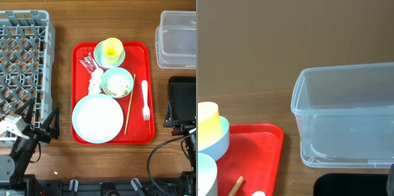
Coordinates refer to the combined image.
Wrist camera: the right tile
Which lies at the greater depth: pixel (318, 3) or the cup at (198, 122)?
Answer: pixel (318, 3)
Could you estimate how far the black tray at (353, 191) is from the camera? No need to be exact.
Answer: 0.27m
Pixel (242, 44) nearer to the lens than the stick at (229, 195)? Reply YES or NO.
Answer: NO
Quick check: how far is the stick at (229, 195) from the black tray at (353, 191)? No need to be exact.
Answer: 0.17m
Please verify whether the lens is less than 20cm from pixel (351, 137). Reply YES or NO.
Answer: NO
